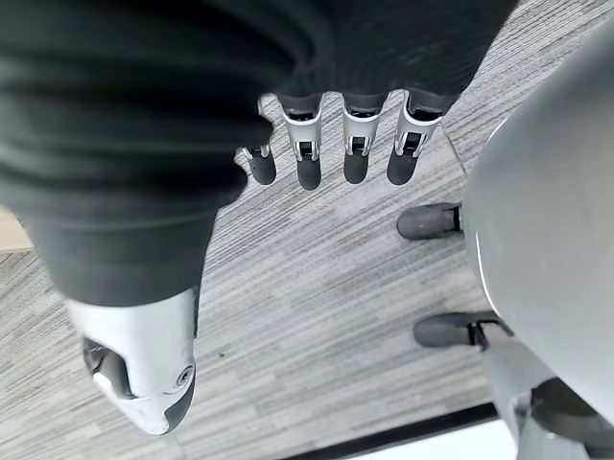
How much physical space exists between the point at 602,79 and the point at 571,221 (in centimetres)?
5.3

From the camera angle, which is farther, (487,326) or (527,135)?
(487,326)

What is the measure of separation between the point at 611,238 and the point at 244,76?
0.13m

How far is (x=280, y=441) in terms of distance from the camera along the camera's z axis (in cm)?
68.6

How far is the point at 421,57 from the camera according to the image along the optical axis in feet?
0.25

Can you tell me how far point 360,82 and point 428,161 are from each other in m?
0.51

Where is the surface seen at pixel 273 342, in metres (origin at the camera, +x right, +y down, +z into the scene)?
(-0.040, 0.213, 0.659)

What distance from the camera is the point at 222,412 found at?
2.361 feet

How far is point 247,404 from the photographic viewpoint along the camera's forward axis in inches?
27.43

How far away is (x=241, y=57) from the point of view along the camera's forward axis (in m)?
0.06

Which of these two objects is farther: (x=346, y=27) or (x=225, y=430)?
(x=225, y=430)

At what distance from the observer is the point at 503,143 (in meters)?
0.17

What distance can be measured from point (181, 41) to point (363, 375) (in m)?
0.66

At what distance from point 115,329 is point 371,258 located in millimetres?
531

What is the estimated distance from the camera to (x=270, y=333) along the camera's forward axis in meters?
0.66

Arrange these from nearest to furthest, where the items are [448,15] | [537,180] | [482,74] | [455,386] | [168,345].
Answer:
[448,15]
[168,345]
[537,180]
[482,74]
[455,386]

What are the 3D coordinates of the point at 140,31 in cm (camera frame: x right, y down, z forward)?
(-2.3, -3.3, 4.7)

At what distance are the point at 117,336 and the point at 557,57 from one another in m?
0.69

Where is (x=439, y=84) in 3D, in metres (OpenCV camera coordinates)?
(0.042, -0.045, 0.086)

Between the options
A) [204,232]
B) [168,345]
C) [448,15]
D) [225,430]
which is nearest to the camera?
[448,15]

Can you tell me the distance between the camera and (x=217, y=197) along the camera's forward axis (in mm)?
80

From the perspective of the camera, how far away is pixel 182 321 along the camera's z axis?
0.11 m

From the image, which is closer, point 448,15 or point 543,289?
point 448,15
